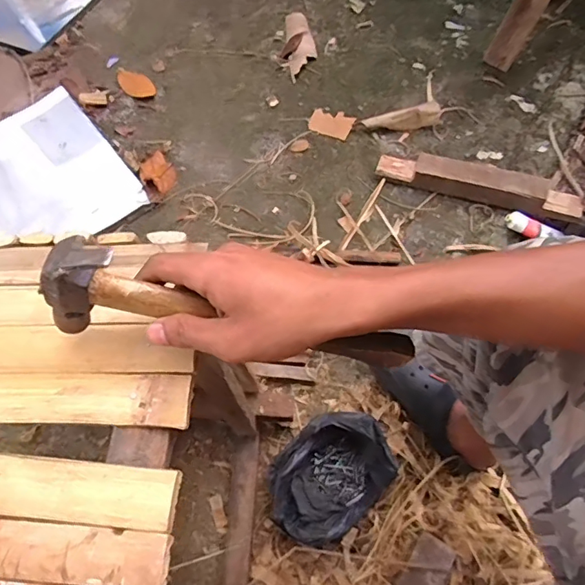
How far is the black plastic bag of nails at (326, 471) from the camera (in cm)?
74.8
